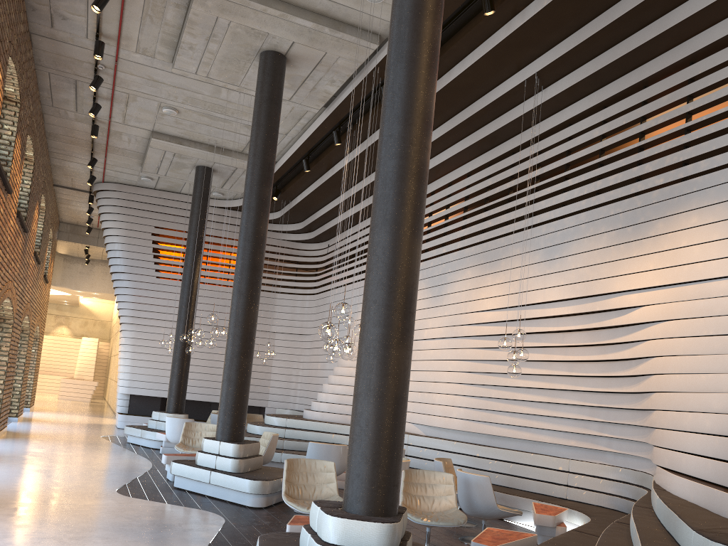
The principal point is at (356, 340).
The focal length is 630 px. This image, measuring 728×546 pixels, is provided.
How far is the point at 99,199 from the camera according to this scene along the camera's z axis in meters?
16.0

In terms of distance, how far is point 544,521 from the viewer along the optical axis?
22.6ft

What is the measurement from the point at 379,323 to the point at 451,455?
5.95 meters

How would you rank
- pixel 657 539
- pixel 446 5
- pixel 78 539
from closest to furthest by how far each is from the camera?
pixel 657 539 < pixel 78 539 < pixel 446 5

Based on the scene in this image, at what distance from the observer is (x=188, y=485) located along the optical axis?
323 inches

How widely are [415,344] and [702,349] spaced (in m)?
5.59

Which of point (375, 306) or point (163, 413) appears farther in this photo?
point (163, 413)

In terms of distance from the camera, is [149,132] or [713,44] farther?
[149,132]

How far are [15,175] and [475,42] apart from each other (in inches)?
278

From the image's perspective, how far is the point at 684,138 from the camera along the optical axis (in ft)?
20.8

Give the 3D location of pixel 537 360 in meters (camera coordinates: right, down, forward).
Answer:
(2.41, 0.26, 8.35)

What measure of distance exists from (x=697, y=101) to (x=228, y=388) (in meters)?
6.21

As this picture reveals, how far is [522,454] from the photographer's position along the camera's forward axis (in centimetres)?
876

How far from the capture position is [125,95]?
10693mm

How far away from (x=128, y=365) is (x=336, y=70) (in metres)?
10.9

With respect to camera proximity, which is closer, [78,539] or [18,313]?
[78,539]

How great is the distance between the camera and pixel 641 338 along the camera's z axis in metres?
6.63

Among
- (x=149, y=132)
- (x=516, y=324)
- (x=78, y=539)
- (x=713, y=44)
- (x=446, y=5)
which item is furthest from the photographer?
(x=149, y=132)

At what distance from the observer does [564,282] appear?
25.2ft

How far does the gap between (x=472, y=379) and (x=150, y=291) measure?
387 inches

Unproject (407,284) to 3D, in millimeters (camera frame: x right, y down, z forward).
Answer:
(342, -381, 4207)

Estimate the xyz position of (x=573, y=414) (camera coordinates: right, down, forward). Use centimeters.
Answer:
(280, 96, 810)

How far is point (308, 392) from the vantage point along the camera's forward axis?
15806 mm
